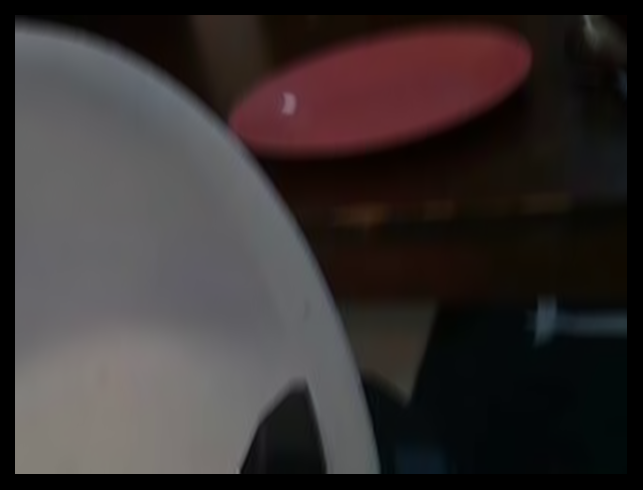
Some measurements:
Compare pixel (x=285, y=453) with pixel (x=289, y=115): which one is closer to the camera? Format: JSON {"result": "pixel (x=285, y=453)"}
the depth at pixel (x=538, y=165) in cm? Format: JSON {"result_cm": 39.4}
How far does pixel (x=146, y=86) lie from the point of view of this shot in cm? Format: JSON {"result_cm": 9.0}
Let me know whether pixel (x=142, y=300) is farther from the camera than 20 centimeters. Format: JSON {"result": false}
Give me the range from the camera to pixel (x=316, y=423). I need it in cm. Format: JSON {"result_cm": 7.9}
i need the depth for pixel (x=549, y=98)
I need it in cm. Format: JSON {"result_cm": 45.8}
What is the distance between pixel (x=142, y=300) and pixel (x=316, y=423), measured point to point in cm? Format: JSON {"result_cm": 5.5}
